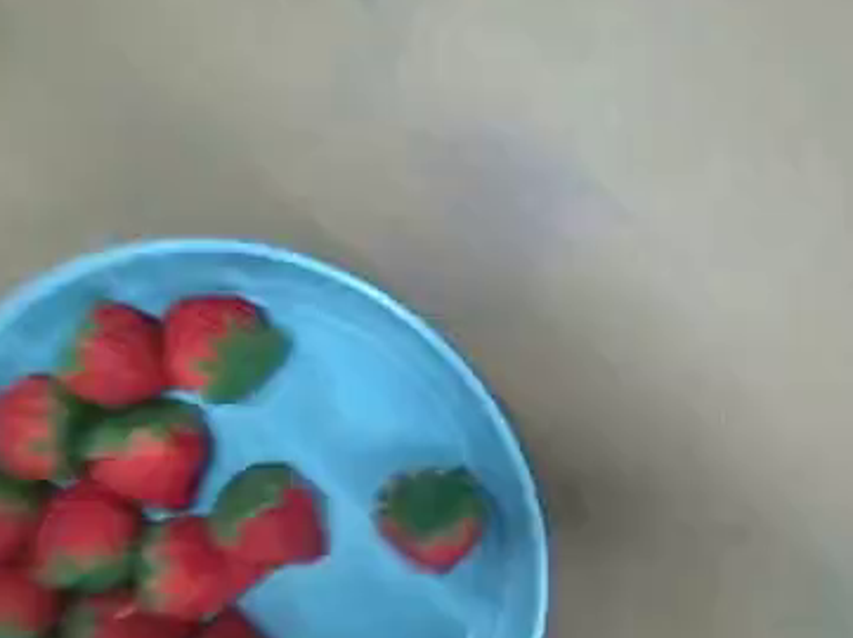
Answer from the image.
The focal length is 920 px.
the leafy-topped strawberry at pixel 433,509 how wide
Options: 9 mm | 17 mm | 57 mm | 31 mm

31 mm

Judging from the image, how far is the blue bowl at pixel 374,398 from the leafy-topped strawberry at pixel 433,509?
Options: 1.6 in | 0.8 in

1.6 in

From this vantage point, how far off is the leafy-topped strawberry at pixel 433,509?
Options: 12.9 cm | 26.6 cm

26.6 cm

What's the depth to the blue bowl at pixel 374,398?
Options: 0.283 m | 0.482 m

0.283 m

